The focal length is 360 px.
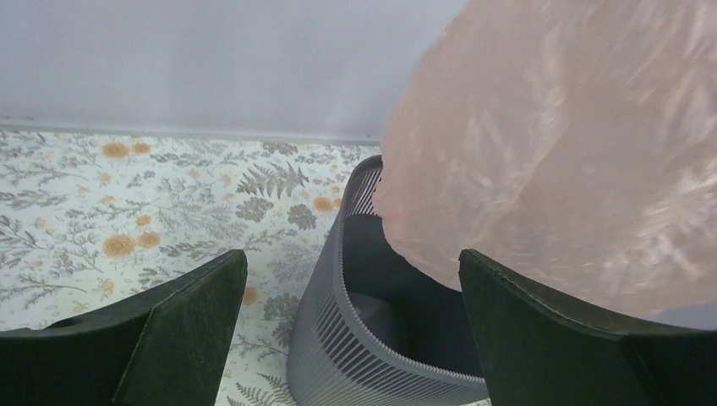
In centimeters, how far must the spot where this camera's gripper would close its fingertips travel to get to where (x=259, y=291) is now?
47.0

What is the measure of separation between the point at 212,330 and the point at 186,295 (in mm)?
22

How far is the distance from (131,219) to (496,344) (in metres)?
0.614

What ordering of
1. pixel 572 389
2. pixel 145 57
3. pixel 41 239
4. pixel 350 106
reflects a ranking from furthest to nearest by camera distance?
pixel 350 106, pixel 145 57, pixel 41 239, pixel 572 389

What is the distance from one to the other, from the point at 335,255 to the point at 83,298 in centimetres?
38.9

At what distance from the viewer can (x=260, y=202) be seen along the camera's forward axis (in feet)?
2.261

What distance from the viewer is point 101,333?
6.5cm

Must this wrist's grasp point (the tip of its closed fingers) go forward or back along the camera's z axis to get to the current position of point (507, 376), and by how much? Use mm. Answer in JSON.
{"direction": "back", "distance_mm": 47}

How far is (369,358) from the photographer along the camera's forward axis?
0.981 feet

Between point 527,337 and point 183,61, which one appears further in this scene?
point 183,61

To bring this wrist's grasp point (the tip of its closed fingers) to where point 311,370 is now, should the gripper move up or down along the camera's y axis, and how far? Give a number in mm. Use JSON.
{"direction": "down", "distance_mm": 162}

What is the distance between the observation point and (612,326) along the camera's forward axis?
68 mm

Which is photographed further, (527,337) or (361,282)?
(361,282)

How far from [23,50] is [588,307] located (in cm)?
74.3

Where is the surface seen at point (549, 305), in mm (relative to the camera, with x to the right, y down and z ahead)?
(45, 24, 86)

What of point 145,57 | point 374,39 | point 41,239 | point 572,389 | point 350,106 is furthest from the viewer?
point 350,106

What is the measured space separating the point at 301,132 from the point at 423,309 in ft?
1.591

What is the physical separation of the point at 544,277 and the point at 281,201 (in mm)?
554

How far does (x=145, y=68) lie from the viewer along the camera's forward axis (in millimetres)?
604

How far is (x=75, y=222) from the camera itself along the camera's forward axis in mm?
537

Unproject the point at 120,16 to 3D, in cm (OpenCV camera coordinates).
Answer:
(-35.5, -28.2, 53.2)

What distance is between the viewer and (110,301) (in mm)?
489

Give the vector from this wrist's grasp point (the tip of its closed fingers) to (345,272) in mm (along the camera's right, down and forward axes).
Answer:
(-21, 85, 425)

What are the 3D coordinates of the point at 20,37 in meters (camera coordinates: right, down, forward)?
(-0.481, -0.240, 0.511)

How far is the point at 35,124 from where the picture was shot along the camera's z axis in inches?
23.98

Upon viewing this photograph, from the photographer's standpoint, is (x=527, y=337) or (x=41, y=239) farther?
(x=41, y=239)

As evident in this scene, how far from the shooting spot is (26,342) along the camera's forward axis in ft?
0.164
